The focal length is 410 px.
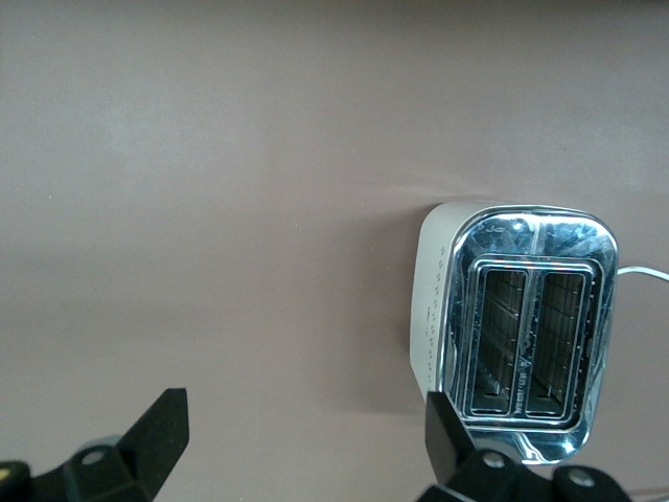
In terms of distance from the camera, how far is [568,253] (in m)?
0.354

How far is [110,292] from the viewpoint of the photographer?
1.814 feet

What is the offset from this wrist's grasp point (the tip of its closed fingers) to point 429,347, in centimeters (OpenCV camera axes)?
(10.5, 3.8, 25.1)

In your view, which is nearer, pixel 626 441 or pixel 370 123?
pixel 370 123

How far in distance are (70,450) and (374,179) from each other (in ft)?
1.940

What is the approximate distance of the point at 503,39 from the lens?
0.500m

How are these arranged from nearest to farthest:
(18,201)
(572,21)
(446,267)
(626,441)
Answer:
(446,267)
(572,21)
(18,201)
(626,441)

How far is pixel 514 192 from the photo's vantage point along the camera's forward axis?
20.82 inches

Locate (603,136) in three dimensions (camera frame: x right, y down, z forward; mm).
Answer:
(344, -150, 517)

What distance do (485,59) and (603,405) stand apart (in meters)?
0.506

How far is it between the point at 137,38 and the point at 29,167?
222mm

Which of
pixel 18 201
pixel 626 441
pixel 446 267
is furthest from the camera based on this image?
pixel 626 441

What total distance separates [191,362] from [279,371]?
12.4 centimetres

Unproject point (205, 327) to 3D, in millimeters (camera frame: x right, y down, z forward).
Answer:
(-183, 104, 560)

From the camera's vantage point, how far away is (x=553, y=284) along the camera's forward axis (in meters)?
0.399

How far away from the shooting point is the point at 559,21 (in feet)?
1.629

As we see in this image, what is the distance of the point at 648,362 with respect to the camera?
564 millimetres

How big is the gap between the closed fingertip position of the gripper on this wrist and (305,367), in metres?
0.418

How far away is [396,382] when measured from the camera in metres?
0.570

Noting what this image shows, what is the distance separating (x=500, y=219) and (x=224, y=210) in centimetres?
34.5

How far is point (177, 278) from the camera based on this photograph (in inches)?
21.63

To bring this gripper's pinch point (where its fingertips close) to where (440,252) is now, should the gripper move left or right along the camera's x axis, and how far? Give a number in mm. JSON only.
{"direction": "right", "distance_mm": 112}

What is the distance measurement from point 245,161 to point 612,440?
65.2cm

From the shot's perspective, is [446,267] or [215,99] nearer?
[446,267]

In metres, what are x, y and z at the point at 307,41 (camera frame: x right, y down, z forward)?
(-0.037, -0.264, 0.502)

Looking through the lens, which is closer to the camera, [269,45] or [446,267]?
[446,267]

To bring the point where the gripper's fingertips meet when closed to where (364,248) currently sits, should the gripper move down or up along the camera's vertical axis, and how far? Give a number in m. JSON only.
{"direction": "up", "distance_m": 0.066}
